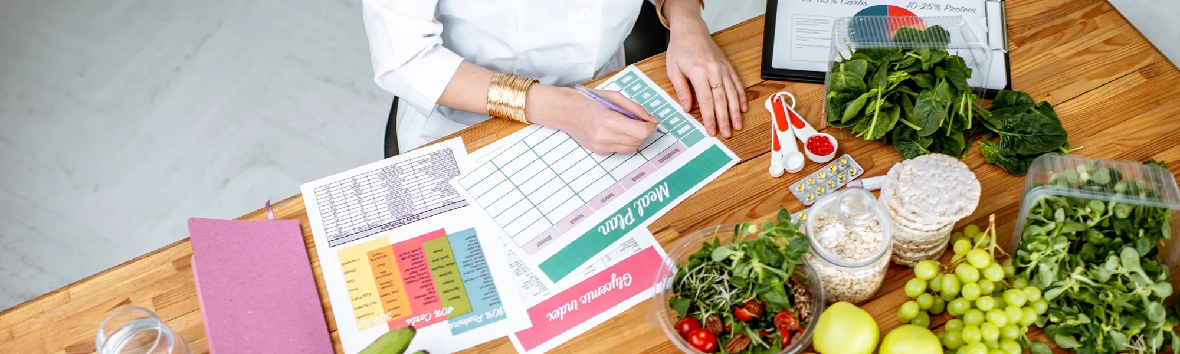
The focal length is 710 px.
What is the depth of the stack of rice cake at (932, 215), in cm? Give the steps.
Edge pixels: (929, 153), (929, 259)
Actual span ≈ 12.3 cm
Span in the image = 259 − 153 = 106 px
Distance = focal length × actual span ÷ span in the image = 710 × 12.3 ÷ 106 = 82.4 cm
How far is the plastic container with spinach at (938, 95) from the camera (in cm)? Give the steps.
Edge pixels: (824, 92), (1065, 130)
Actual span ≈ 33.8 cm
Span in the image = √((1065 − 824)² + (130 − 92)²) = 244 px
Distance = focal length × actual span ÷ span in the image = 710 × 33.8 ÷ 244 = 98.4 cm
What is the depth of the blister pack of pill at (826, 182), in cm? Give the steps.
Edge pixels: (796, 198), (857, 162)
Actual span ≈ 10.0 cm
Span in the image = √((857 − 796)² + (198 − 162)²) = 71 px
Distance = focal length × actual span ÷ span in the image = 710 × 10.0 ÷ 71 = 100.0 cm
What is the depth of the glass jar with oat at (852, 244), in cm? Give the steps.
Edge pixels: (853, 186), (853, 303)
Actual span ≈ 13.3 cm
Span in the image = 303 − 186 = 117 px
Distance = focal length × actual span ÷ span in the image = 710 × 13.3 ÷ 117 = 80.7 cm
